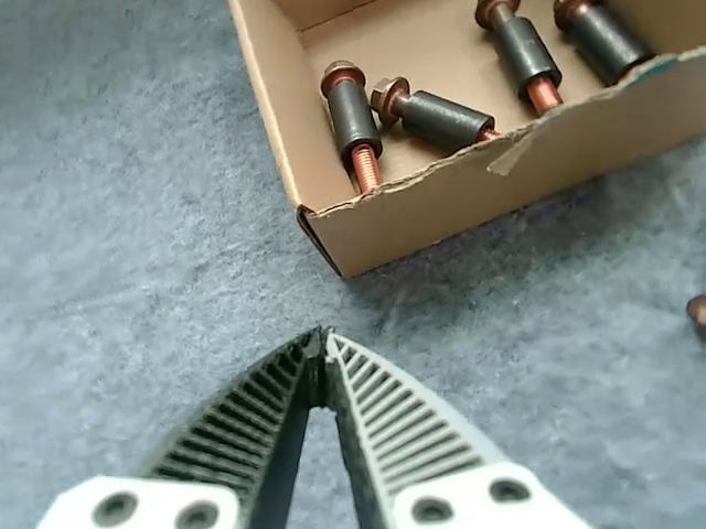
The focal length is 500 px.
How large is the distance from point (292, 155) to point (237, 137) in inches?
3.81

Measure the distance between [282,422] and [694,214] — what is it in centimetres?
15.9

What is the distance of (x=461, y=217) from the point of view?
0.180 meters

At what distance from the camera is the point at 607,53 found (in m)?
0.197

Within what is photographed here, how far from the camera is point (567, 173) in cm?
17.9

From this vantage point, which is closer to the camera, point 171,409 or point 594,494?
point 594,494

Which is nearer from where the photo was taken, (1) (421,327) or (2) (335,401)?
(2) (335,401)

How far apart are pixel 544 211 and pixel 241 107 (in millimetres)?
160

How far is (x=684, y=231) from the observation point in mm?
171

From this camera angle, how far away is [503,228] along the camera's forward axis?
18.9 centimetres

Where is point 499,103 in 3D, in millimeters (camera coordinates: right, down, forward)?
(63, -70, 214)

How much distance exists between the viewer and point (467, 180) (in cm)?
15.8

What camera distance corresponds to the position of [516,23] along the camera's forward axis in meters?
0.211

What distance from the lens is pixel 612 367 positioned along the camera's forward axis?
15.8 cm

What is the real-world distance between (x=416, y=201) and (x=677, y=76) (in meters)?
0.086

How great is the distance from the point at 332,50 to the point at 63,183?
160 mm

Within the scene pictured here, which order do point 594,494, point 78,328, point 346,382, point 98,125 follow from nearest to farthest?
point 346,382, point 594,494, point 78,328, point 98,125

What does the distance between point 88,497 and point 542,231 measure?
162 millimetres

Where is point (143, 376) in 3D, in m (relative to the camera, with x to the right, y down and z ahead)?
(-0.085, 0.045, 0.202)

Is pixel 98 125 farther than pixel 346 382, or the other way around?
pixel 98 125

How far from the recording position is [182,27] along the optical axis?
0.303 m

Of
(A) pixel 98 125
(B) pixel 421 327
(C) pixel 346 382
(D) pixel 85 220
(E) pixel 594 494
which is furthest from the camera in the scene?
(A) pixel 98 125

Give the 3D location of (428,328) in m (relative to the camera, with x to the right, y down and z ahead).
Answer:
(0.027, 0.023, 0.179)
